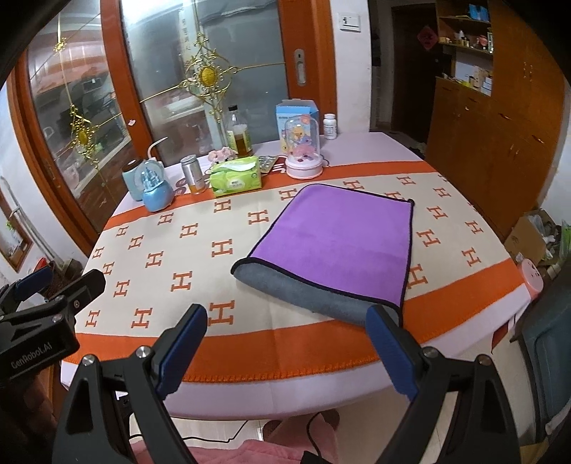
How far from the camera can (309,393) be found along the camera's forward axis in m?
0.246

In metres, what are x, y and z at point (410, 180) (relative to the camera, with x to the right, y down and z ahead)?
(0.368, -0.194, 0.553)

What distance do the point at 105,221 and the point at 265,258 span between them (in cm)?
122.2

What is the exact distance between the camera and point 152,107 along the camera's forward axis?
0.634m

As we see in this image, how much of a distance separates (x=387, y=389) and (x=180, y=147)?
41.42 inches

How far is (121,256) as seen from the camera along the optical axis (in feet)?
1.516

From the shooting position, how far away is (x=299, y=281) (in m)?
0.357

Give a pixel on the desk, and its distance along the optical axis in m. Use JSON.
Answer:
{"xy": [249, 357], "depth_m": 0.289}

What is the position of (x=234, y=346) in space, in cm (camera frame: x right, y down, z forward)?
(-7.9, 15.4, 30.2)

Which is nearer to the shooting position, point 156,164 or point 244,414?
point 244,414

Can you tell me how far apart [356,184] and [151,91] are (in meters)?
0.855

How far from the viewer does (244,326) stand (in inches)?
12.78

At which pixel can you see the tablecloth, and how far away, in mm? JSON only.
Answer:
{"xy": [221, 312], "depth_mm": 344}

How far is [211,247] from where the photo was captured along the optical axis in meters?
0.447

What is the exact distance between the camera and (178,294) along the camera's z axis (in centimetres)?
37.4

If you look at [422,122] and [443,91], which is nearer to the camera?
[443,91]

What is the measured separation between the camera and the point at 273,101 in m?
0.745

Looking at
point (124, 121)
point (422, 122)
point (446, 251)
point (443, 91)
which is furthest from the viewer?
point (422, 122)

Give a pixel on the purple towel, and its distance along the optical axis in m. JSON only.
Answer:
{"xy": [335, 243], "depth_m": 0.413}

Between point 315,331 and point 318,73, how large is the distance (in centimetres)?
87.0
